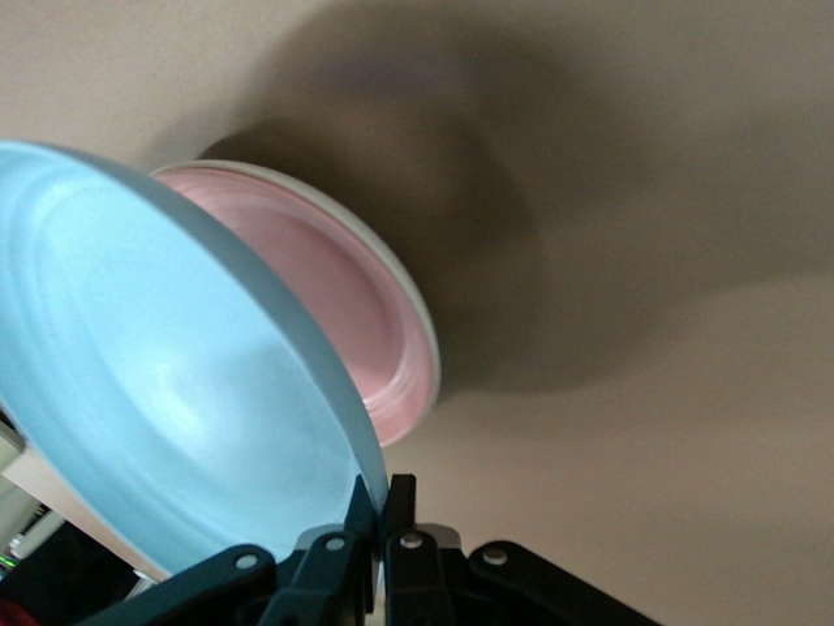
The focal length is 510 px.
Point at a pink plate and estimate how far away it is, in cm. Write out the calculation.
Pixel: (340, 294)
Edge pixels: (229, 162), (434, 404)
Size in the image = √((434 − 229)² + (404 − 162)²) = 317 px
Real size ≈ 15.1 cm
Distance from the camera = focal length × real size ÷ size in the image = 510 × 15.1 ÷ 317 = 24.3 cm
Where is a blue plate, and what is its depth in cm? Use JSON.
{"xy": [171, 378], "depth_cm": 19.1}
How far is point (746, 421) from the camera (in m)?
0.24
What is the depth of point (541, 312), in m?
0.24
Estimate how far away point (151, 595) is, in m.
0.10
